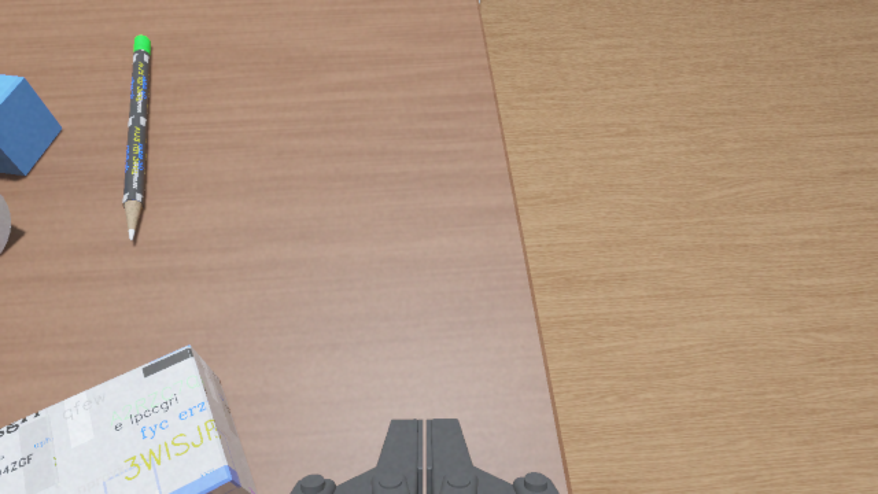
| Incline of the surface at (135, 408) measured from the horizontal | 0 deg |
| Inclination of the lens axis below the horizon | 55 deg |
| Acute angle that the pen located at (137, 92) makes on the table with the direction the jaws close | 76 deg |
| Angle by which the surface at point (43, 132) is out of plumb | 0 deg |
